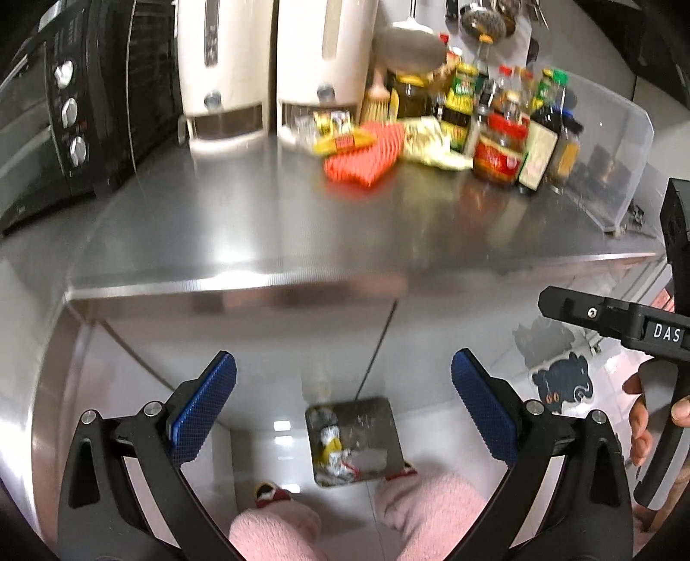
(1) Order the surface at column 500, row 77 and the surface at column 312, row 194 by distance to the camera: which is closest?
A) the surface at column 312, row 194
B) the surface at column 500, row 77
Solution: A)
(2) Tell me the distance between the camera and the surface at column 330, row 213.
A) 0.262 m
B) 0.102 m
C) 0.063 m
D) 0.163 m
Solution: A)
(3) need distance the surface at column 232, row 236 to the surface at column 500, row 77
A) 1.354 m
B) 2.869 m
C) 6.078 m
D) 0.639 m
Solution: D)
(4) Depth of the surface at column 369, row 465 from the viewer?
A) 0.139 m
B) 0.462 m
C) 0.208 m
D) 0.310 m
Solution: B)
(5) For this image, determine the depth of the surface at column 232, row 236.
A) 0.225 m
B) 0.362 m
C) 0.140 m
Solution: A)
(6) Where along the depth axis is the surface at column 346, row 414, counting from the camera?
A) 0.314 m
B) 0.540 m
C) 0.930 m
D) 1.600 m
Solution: B)
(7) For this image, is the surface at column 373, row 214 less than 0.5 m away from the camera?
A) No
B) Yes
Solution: B)
